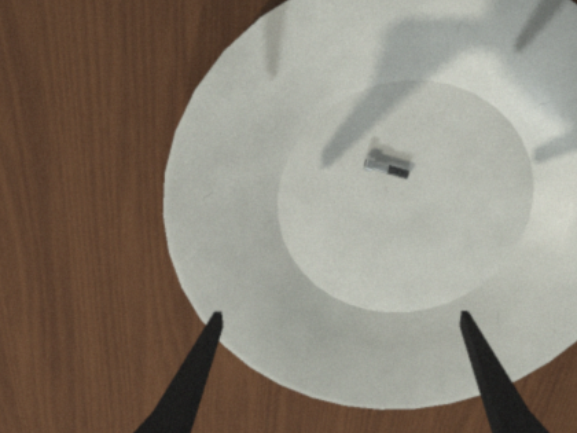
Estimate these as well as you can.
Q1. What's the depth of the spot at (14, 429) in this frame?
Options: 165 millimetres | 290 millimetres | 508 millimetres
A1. 290 millimetres

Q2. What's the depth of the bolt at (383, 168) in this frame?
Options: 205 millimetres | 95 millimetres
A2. 205 millimetres

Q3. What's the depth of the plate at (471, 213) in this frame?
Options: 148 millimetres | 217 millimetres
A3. 217 millimetres

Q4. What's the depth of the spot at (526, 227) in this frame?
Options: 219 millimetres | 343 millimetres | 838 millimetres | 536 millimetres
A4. 219 millimetres

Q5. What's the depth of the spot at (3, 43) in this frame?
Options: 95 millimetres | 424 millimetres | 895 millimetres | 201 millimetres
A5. 201 millimetres

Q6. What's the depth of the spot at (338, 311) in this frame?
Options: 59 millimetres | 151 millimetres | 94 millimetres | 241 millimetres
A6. 241 millimetres

